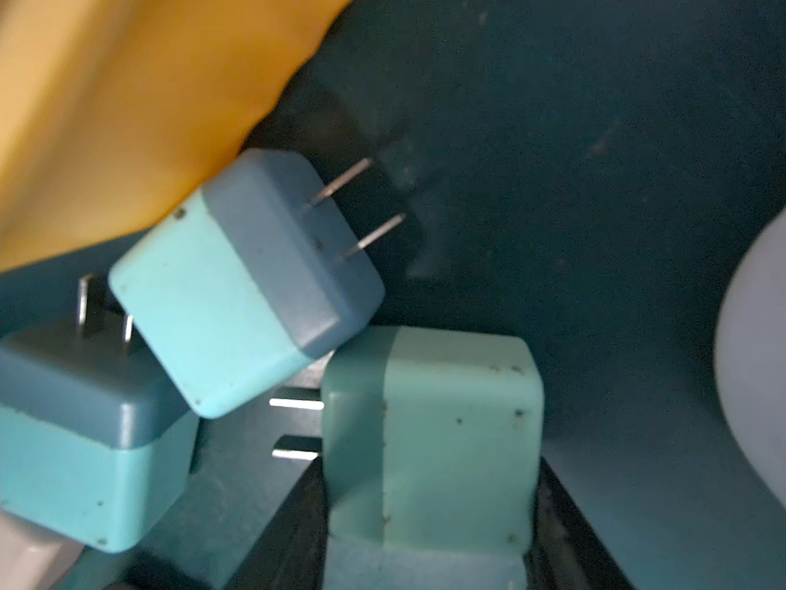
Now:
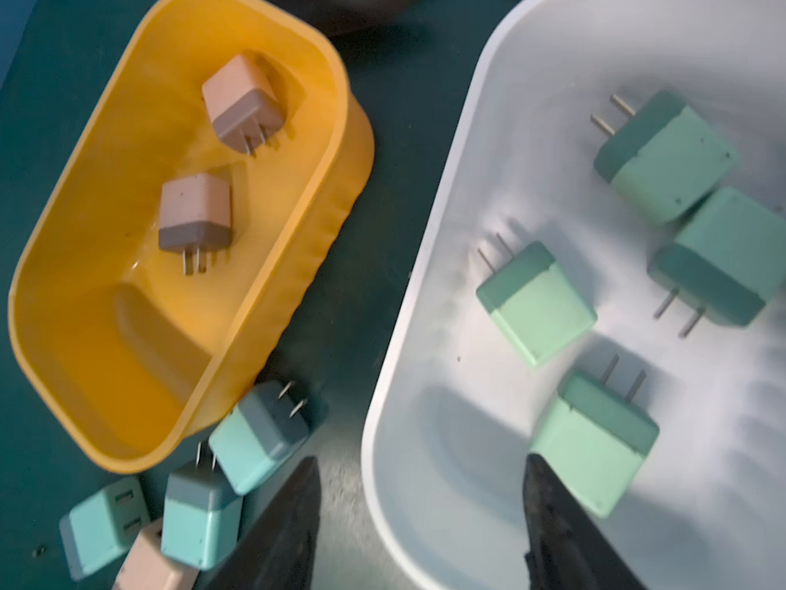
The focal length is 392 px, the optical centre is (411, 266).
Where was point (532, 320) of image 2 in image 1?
out of view
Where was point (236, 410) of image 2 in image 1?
[189, 196]
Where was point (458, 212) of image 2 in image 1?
out of view
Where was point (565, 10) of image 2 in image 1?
out of view
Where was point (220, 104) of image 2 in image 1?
out of view
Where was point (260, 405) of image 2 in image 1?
[272, 191]
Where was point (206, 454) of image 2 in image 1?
[99, 299]
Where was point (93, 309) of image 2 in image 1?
out of view
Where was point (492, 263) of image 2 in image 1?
out of view
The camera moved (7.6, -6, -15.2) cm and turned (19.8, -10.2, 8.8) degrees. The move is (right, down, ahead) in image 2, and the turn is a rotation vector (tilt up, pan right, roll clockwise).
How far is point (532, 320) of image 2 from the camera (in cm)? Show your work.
Same point in image 1: out of view, so can't triangulate
Depth by eye ≈ 18.7 cm
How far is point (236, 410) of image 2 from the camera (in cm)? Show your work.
Same point in image 1: (189, 196)
Lens distortion: small, but non-square pixels can throw off triangulation
Depth by eye ≈ 23.2 cm
